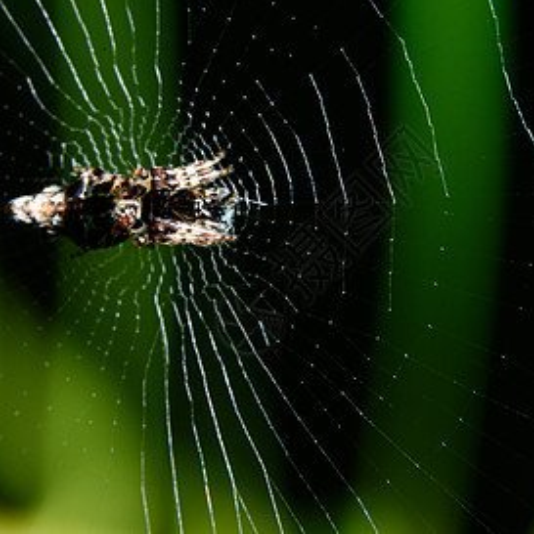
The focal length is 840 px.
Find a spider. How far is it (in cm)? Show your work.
Position in the image: (135, 206)
Edges: (6, 212), (235, 204)
Span in the image = √((235 - 6)² + (212 - 204)²) = 229 px
Physical span ≈ 1.5 cm
Distance from the camera = focal length · physical span / span in the image = 840 · 1.5 / 229 = 5.5 cm
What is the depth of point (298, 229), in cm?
5.3
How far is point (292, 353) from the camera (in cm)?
5.4
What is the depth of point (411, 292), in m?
0.048
